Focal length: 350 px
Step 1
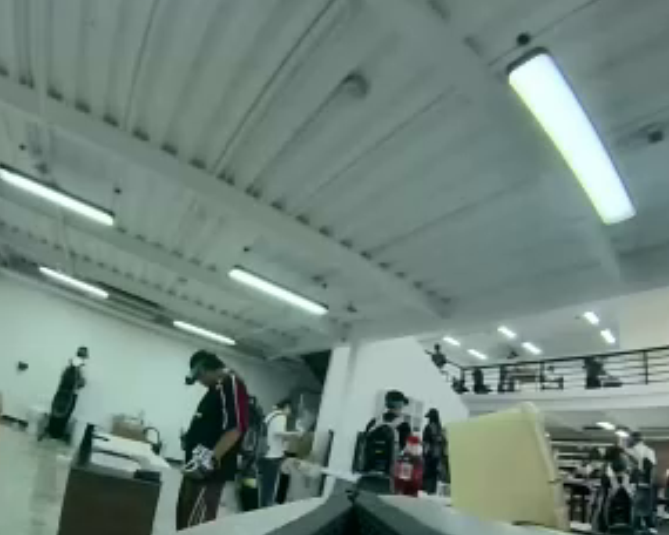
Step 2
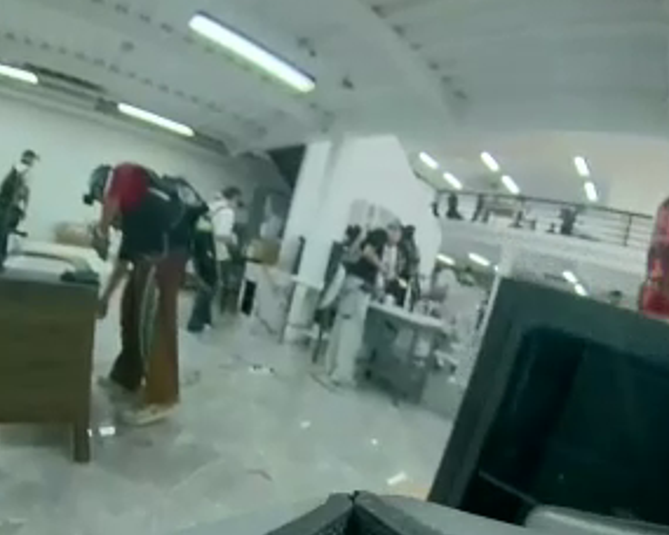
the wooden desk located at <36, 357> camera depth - 3.3 feet
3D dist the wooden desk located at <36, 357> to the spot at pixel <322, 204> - 11.7 feet
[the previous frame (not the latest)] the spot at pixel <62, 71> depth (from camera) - 6.3 feet
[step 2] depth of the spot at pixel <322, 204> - 14.1 feet
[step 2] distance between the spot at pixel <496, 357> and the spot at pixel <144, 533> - 4.2 feet
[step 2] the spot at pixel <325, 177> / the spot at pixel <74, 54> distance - 11.7 feet
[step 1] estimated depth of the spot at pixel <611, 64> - 4.4 feet
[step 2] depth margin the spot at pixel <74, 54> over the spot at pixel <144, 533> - 8.9 feet
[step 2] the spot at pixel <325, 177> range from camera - 14.2 feet
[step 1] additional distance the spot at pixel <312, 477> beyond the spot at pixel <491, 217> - 4.5 feet
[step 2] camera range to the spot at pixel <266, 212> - 18.0 feet
